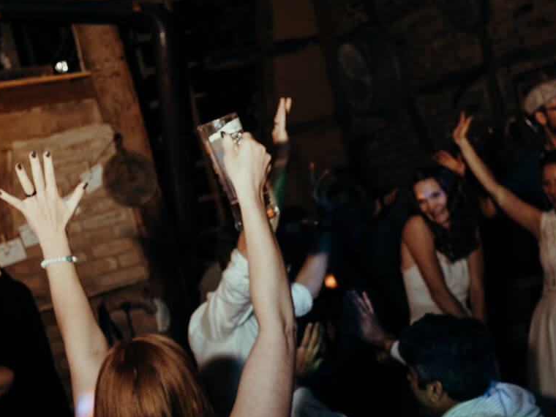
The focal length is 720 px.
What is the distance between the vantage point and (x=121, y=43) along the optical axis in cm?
485

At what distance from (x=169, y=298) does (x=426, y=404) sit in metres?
2.94

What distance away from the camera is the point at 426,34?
6635 mm

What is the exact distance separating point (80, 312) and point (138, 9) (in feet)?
10.3

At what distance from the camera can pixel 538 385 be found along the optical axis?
136 inches

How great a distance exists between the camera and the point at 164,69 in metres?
4.56

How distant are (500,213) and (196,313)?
3060 mm

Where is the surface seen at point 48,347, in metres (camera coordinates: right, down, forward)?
(-1.41, 0.86, 4.42)

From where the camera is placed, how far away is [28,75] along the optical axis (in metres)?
4.73

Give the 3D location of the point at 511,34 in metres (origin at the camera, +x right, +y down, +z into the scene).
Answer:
(1.86, -1.38, 5.82)

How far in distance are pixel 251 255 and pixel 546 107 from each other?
3296 millimetres

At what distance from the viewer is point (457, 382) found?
6.75 feet

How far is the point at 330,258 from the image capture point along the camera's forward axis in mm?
4116

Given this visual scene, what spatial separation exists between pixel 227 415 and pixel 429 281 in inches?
60.7

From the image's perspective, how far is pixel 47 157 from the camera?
1734mm

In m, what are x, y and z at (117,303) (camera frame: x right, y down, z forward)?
(-1.05, 0.62, 4.71)

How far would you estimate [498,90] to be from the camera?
19.7 feet

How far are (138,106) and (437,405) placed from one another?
11.0ft
